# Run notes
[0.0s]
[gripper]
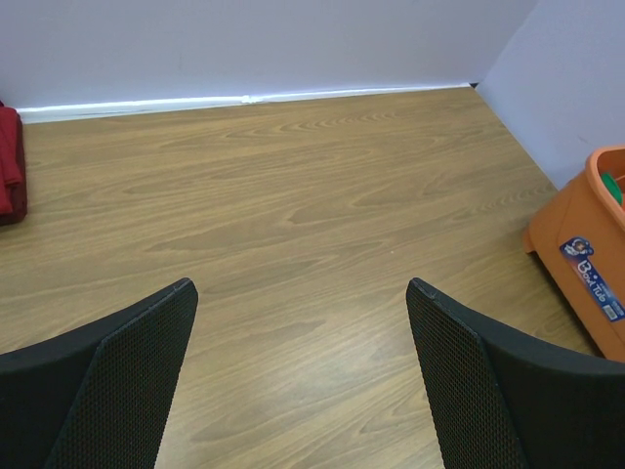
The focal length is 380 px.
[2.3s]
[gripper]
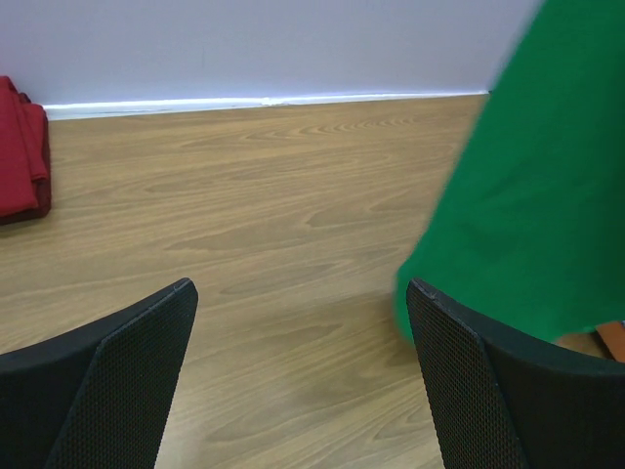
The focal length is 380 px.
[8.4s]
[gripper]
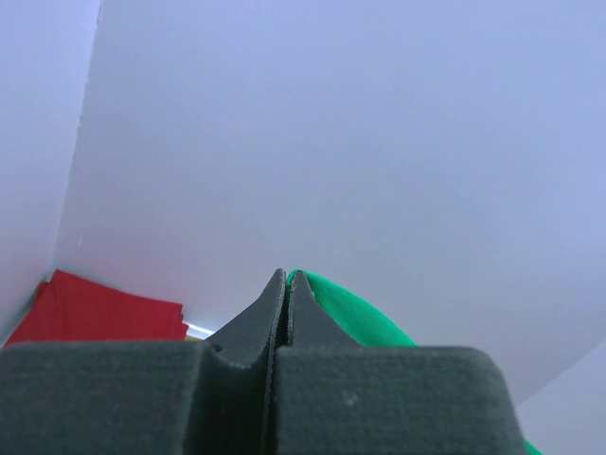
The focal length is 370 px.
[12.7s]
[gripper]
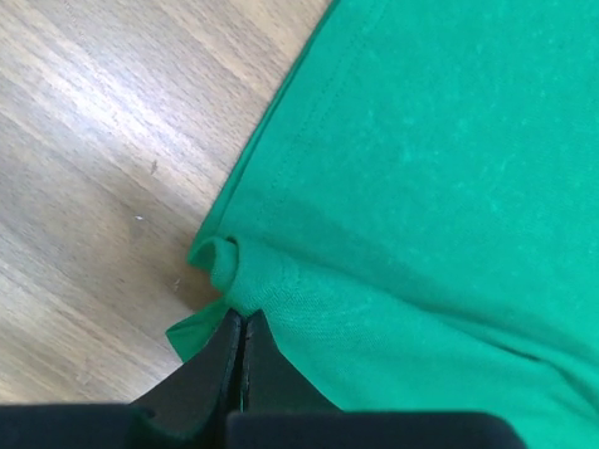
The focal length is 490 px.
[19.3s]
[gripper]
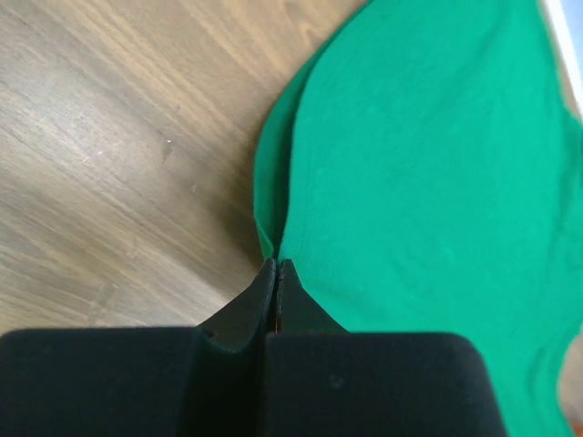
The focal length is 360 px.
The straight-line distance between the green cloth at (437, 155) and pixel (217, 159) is 21.5 centimetres.
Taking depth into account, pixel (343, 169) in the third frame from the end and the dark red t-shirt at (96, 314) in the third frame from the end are 53.6 centimetres apart.
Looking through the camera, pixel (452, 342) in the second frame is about 10.1 centimetres away.
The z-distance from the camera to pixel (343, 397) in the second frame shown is 43.1 centimetres.
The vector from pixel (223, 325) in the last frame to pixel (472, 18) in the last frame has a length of 39.6 centimetres.
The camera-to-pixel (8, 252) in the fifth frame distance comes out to 17.0 centimetres.
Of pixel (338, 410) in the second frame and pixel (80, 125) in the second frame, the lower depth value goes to pixel (338, 410) in the second frame.
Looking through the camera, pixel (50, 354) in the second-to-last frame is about 18.2 centimetres away.
